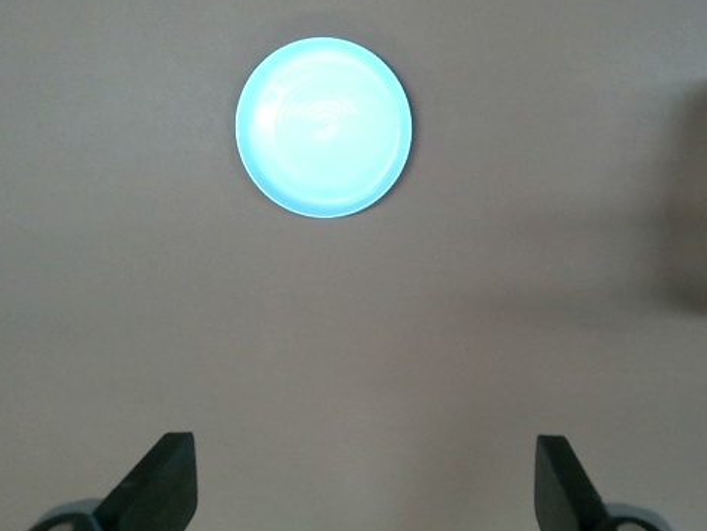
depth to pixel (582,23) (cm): 57.2
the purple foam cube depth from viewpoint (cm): no purple foam cube in view
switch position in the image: switch not found
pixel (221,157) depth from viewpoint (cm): 64.3
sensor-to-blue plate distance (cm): 61.6
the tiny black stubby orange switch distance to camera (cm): not visible
